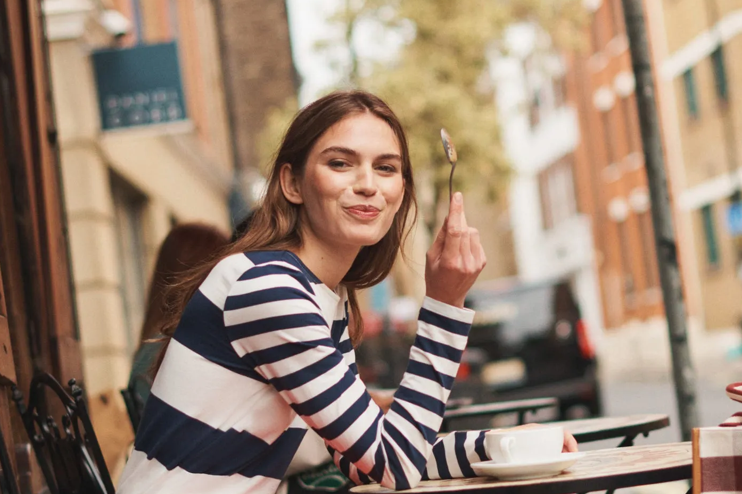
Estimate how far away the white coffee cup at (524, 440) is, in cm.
279.1
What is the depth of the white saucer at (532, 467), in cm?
277.7
